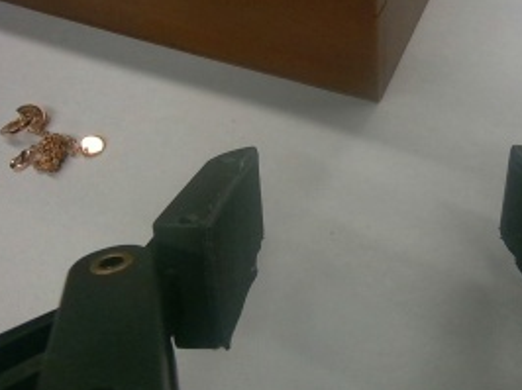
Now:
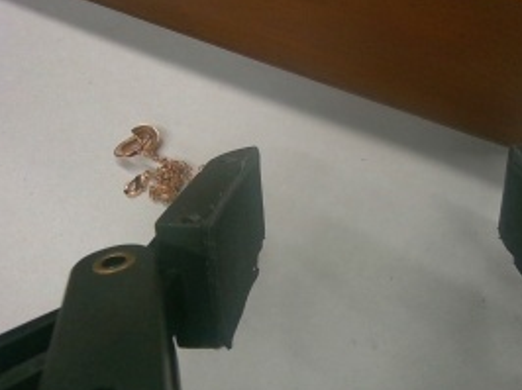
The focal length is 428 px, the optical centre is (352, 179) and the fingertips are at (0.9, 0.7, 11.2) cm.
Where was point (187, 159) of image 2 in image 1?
[72, 133]
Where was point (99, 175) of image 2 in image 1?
out of view
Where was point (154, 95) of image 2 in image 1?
[43, 78]
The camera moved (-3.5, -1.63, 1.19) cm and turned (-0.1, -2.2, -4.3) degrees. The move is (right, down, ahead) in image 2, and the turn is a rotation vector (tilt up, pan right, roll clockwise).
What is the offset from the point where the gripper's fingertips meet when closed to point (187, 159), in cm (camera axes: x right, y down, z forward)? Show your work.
In image 1: (72, 133)
Lens distortion: small
With the camera's turn undone = (72, 133) rotated by (0.1, 2.2, 4.3) degrees = (99, 114)
Disparity in x = 99 − 187 = -88 px
Pixels from centre = 99 − 352 = -253 px
Depth = (focal length × move right − pixels from centre × move ahead) ÷ disparity = (428 × (-3.5) − (-253) × 1.19) ÷ (-88) = (-1498 − (-301.07)) ÷ (-88) = -1196.93 ÷ (-88) = 13.6 cm
Right of the camera = (x − centre x) × depth ÷ focal length = (187 − 352) × 13.6 ÷ 428 = -5.2 cm
Down from the camera = (y − centre y) × depth ÷ focal length = (159 − 179) × 13.6 ÷ 428 = -0.6 cm
From the fingertips = (right, down, depth) − fingertips = (-5.2, -0.6, 13.6) − (0.9, 0.7, 11.2) = (-6.1, -1.3, 2.4) cm
Would the fingertips close on that exact spot? no
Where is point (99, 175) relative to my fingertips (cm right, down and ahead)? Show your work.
In image 1: out of view, so can't triangulate
Depth by eye ≈ 13.2 cm
Right of the camera = (x − centre x) × depth ÷ focal length = (99 − 352) × 13.2 ÷ 428 = -7.8 cm
Down from the camera = (y − centre y) × depth ÷ focal length = (175 − 179) × 13.2 ÷ 428 = -0.1 cm
From the fingertips = (right, down, depth) − fingertips = (-7.8, -0.1, 13.2) − (0.9, 0.7, 11.2) = (-8.7, -0.8, 2.0) cm
Would the fingertips close on that exact spot? no
